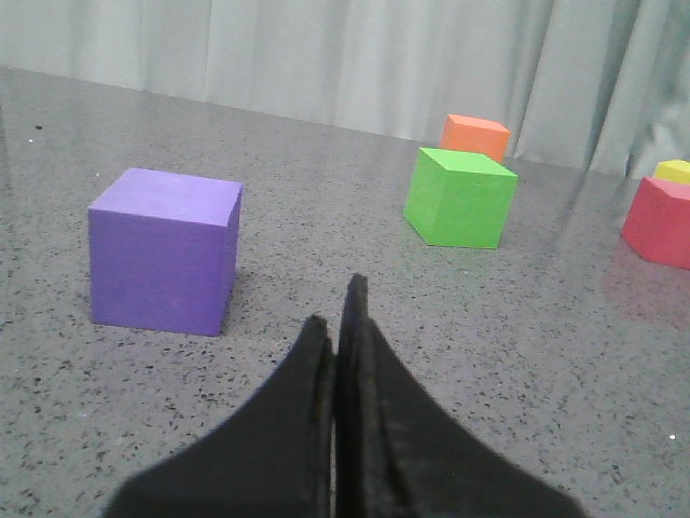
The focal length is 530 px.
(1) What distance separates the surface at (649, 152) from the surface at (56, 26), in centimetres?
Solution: The surface at (56, 26) lies at a distance from the surface at (649, 152) of about 83.5 centimetres.
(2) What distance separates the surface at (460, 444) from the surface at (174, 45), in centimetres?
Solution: The surface at (174, 45) lies at a distance from the surface at (460, 444) of about 74.7 centimetres.
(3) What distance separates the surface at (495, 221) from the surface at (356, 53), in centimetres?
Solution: The surface at (356, 53) lies at a distance from the surface at (495, 221) of about 39.5 centimetres.
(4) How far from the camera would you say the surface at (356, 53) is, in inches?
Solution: The surface at (356, 53) appears at a camera distance of 28.1 inches.
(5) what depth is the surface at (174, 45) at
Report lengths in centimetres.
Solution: The z-distance from the camera to the surface at (174, 45) is 71.8 centimetres.
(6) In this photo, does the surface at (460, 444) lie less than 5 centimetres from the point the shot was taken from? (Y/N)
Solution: N
